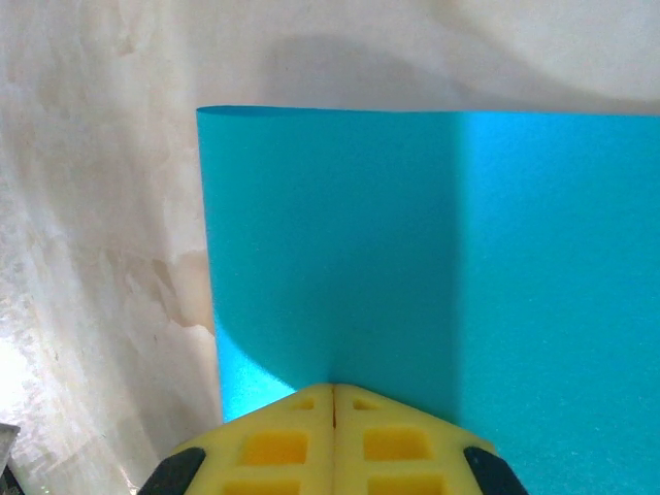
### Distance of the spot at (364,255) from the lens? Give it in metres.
0.078

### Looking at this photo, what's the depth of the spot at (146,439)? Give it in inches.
6.7

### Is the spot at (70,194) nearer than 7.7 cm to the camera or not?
No.

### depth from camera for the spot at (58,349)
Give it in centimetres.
22.1

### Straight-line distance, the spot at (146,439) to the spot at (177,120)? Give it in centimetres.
13.3

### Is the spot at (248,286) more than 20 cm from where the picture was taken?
No.

